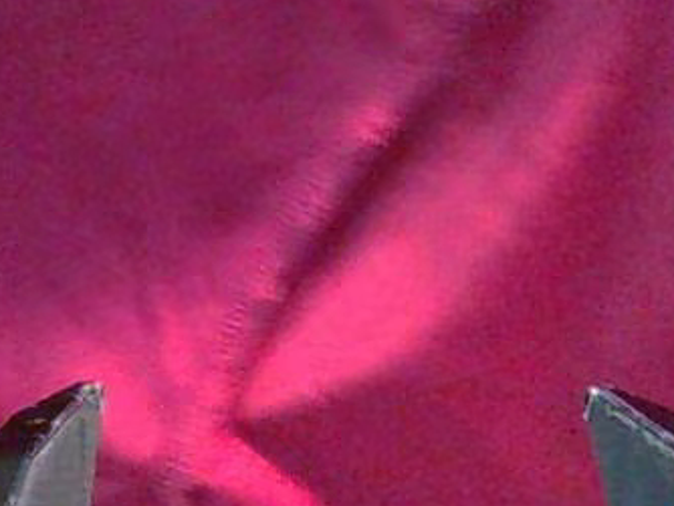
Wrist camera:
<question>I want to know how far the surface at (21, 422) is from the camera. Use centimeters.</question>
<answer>9.1cm</answer>
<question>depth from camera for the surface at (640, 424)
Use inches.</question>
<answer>3.9in</answer>
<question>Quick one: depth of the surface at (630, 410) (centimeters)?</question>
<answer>10.4cm</answer>
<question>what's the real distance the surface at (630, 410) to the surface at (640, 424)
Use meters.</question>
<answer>0.004m</answer>
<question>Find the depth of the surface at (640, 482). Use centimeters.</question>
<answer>9.8cm</answer>
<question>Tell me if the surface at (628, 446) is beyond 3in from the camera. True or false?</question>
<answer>true</answer>
